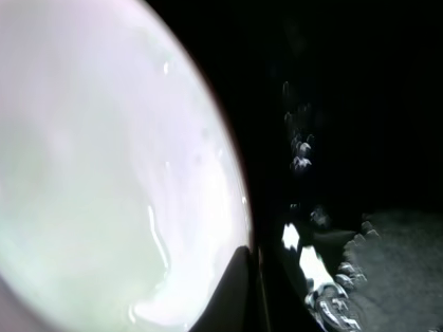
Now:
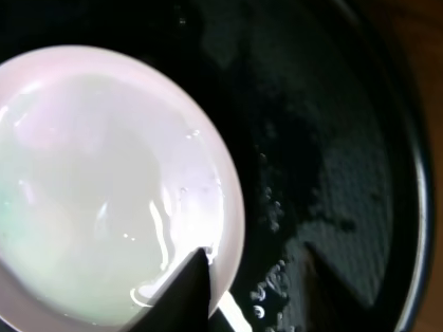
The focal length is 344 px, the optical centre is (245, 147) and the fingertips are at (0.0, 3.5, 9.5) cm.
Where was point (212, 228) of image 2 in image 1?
[217, 221]
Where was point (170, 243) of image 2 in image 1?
[163, 244]
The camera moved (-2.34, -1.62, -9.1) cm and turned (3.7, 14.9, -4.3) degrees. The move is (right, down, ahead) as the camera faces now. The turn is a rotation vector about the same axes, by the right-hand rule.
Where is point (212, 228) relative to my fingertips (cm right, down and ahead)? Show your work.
Match in image 1: (217, 221)
Lens distortion: small
With the camera's turn undone = (217, 221) rotated by (-3.7, -14.9, 4.3) degrees = (115, 244)
Shift in x = 115 - 212 = -97 px
Pixels from centre = 115 - 245 = -130 px
Depth = (focal length × move right - pixels from centre × move ahead) / shift = (344 × (-2.34) - (-130) × (-9.1)) / (-97) = (-804.96 - 1183) / (-97) = -1987.96 / (-97) = 20.5 cm
Right of the camera = (x - centre x) × depth / focal length = (212 - 245) × 20.5 / 344 = -2.0 cm
Down from the camera = (y - centre y) × depth / focal length = (228 - 147) × 20.5 / 344 = 4.8 cm
From the fingertips = (right, down, depth) - fingertips = (-2.0, 4.8, 20.5) - (0.0, 3.5, 9.5) = (-2.0, 1.3, 11.0) cm
Between the fingers? no
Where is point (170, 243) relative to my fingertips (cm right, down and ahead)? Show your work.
Match in image 1: (163, 244)
Lens distortion: small
With the camera's turn undone = (163, 244) rotated by (-3.7, -14.9, 4.3) degrees = (47, 270)
Shift in x = 47 - 170 = -123 px
Pixels from centre = 47 - 245 = -198 px
Depth = (focal length × move right - pixels from centre × move ahead) / shift = (344 × (-2.34) - (-198) × (-9.1)) / (-123) = (-804.96 - 1801.8) / (-123) = -2606.76 / (-123) = 21.2 cm
Right of the camera = (x - centre x) × depth / focal length = (170 - 245) × 21.2 / 344 = -4.6 cm
Down from the camera = (y - centre y) × depth / focal length = (243 - 147) × 21.2 / 344 = 5.9 cm
From the fingertips = (right, down, depth) - fingertips = (-4.6, 5.9, 21.2) - (0.0, 3.5, 9.5) = (-4.6, 2.4, 11.7) cm
Between the fingers? no
